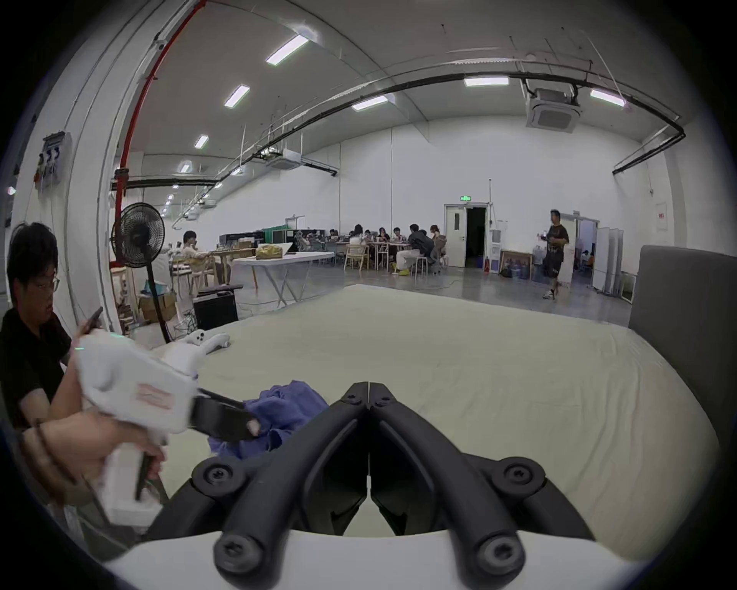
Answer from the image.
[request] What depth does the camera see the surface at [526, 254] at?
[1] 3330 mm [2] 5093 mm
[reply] [2]
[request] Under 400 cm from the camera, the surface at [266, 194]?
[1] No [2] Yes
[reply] [1]
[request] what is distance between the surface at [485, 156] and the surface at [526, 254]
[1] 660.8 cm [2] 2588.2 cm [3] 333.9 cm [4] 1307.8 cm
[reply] [3]
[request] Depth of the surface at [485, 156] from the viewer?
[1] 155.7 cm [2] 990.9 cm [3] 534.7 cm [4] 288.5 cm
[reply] [3]
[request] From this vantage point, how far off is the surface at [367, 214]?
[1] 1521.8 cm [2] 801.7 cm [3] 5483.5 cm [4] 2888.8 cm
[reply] [2]
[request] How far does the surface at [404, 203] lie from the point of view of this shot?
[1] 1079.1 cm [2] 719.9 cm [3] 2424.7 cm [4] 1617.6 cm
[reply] [2]
